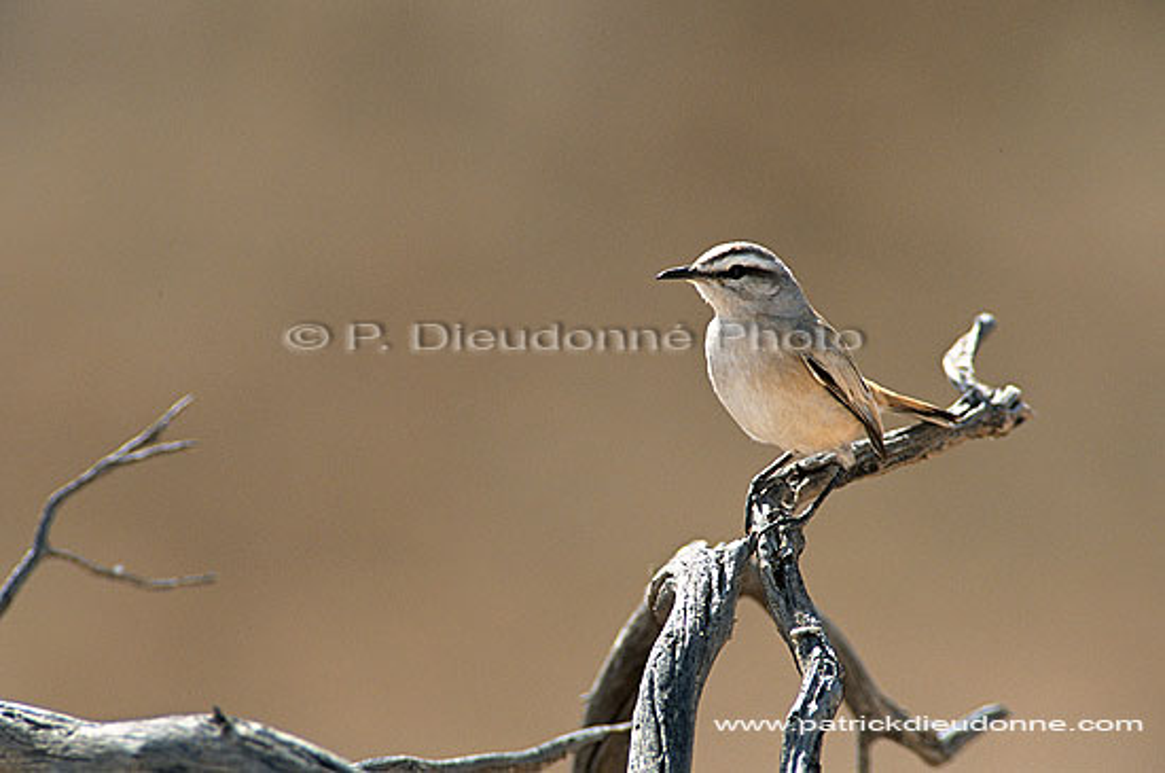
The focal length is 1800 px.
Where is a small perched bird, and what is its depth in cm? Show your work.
Location: (786, 358)
Edge pixels: (695, 261), (880, 456)
Apparent size = √((880 − 695)² + (456 − 261)²) = 269 px
Real size ≈ 9.0 cm
Distance from the camera = focal length × real size / apparent size = 1800 × 9.0 / 269 = 60.2 cm
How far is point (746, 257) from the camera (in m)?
0.607
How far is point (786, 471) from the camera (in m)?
0.642
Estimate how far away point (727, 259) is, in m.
0.609
